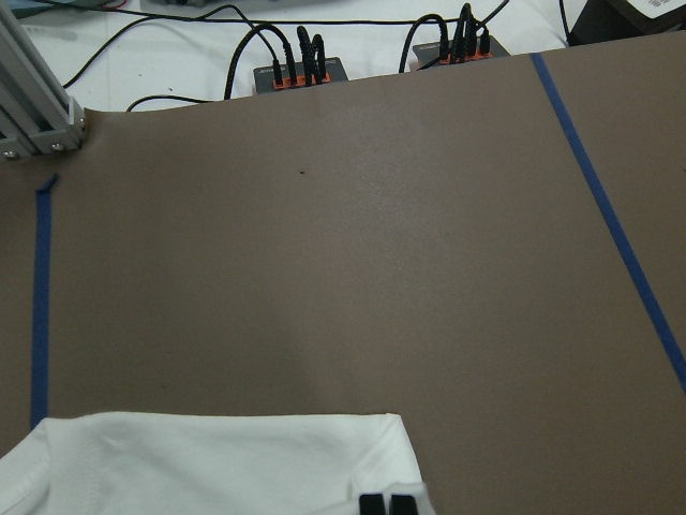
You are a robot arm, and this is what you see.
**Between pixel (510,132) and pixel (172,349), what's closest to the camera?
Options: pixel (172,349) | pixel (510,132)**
pixel (172,349)

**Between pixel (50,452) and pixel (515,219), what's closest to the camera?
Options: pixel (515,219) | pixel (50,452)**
pixel (50,452)

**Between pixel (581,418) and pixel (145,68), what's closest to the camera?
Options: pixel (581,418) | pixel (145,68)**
pixel (581,418)

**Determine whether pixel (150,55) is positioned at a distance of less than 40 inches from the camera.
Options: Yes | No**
Yes

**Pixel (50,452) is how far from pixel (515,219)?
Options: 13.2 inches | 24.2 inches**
13.2 inches

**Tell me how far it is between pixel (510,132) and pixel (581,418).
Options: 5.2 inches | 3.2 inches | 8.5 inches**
8.5 inches

